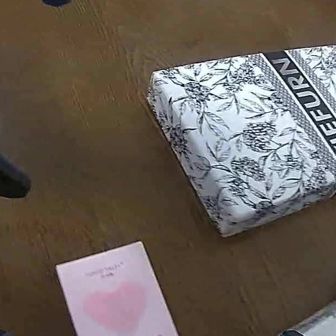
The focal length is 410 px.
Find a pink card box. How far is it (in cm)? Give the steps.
Position in the image: (121, 315)
Edges: (74, 330), (164, 300)
Size in pixels = √((164 − 74)² + (330 − 300)²) = 95 px
Real size ≈ 6.6 cm
Depth = focal length × real size / size in pixels = 410 × 6.6 / 95 = 28.5 cm
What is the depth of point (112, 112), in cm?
36.5
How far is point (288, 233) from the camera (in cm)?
33.6
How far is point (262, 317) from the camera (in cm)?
30.3
